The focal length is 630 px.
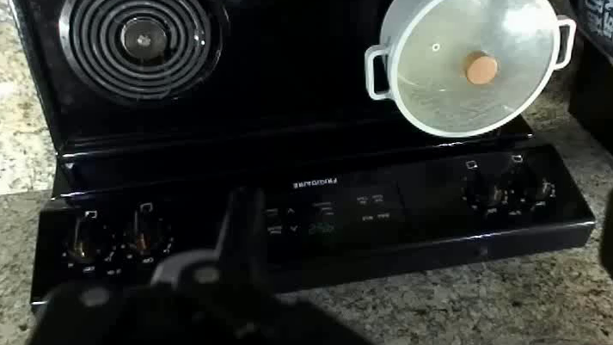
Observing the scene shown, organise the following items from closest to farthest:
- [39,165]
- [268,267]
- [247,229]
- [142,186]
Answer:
[247,229] < [268,267] < [142,186] < [39,165]

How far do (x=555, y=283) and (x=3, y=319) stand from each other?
0.759 meters

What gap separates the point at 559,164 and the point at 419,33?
0.328 meters

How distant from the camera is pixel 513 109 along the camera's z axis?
87.8cm

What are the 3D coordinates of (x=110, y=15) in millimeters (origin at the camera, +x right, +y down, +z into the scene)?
(-255, -206, 822)

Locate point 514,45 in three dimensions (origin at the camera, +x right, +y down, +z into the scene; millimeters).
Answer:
(287, -176, 858)

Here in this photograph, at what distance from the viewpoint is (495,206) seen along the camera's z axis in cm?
92.1

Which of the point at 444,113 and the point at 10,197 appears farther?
the point at 10,197

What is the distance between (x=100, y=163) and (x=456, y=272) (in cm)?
54.8

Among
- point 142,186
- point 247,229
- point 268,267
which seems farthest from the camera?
point 142,186

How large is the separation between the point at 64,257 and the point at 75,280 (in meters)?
0.035

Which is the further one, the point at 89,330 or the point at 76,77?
the point at 76,77

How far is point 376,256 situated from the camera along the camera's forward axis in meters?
0.874

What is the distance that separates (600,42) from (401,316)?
47.9 cm

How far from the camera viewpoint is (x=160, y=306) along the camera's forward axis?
11.4 cm

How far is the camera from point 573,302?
2.882ft

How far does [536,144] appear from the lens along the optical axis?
1.003m

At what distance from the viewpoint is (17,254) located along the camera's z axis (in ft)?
3.046

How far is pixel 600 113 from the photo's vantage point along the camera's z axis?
3.471 ft

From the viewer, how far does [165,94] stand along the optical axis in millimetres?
896

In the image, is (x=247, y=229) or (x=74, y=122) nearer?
(x=247, y=229)

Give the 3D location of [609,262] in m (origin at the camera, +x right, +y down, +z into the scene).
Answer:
(0.076, 0.023, 0.158)

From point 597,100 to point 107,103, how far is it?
79.5cm
